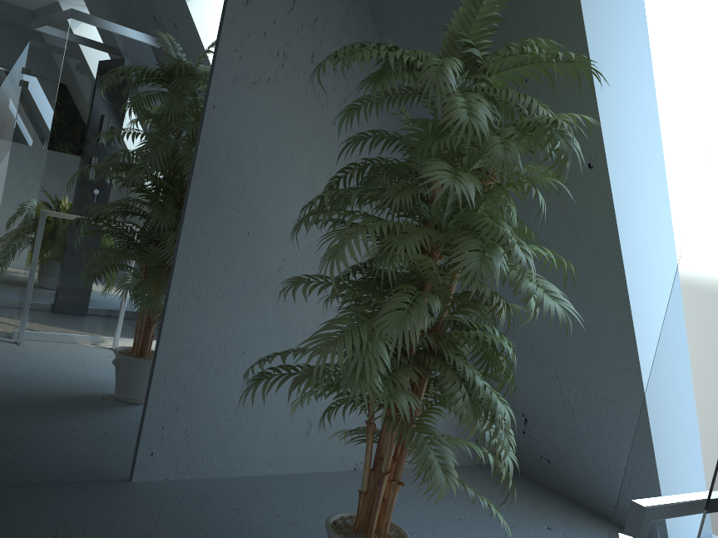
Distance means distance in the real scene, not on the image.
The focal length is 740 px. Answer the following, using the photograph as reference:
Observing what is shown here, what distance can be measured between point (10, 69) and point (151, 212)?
2.23 feet

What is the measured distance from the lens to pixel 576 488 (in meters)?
3.82

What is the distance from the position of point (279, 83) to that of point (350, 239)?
136cm

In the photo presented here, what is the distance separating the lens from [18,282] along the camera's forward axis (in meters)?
2.63

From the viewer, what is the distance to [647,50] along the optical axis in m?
2.63

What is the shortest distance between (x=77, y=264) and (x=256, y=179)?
0.78 m

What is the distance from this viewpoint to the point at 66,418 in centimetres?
282

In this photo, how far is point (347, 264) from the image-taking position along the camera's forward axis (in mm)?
1888

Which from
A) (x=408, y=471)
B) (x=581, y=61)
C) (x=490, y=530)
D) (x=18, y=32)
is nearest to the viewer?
(x=581, y=61)

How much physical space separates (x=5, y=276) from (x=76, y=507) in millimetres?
866

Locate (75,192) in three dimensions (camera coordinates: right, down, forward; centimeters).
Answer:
(-102, -27, 269)

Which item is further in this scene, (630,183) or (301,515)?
(301,515)

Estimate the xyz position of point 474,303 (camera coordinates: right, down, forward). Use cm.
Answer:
(38, 12, 242)

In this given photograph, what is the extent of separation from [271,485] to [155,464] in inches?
20.7

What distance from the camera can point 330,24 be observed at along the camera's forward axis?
3.14 m

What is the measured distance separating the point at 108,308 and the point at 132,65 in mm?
908

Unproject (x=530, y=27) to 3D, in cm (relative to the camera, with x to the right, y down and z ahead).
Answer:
(60, -85, 260)

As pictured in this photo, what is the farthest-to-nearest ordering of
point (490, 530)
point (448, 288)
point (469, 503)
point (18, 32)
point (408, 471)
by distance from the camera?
1. point (408, 471)
2. point (469, 503)
3. point (490, 530)
4. point (18, 32)
5. point (448, 288)

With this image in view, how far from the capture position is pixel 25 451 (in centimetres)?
275

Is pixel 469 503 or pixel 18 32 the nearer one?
pixel 18 32

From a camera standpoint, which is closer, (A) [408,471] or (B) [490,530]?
(B) [490,530]

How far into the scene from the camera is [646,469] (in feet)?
2.15

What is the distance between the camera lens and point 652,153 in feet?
9.08
